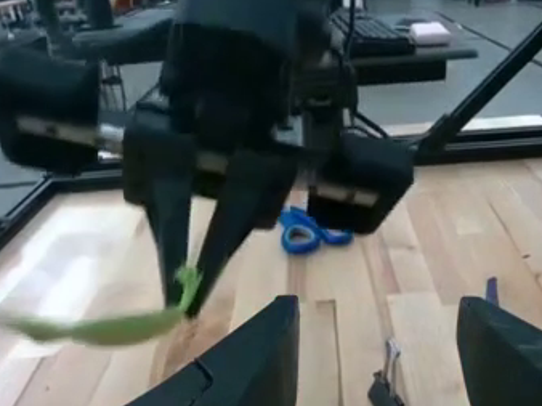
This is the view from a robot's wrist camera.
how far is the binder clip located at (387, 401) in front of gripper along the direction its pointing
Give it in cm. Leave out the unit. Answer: 18.1
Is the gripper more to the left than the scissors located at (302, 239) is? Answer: nope
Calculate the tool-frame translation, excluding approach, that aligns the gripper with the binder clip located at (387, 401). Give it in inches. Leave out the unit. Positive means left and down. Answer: (-1.0, 6.5)
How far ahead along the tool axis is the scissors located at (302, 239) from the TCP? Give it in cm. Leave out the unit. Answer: 41.0
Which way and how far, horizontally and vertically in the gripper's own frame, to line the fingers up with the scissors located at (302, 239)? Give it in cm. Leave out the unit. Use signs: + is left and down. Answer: (4.4, 14.2)
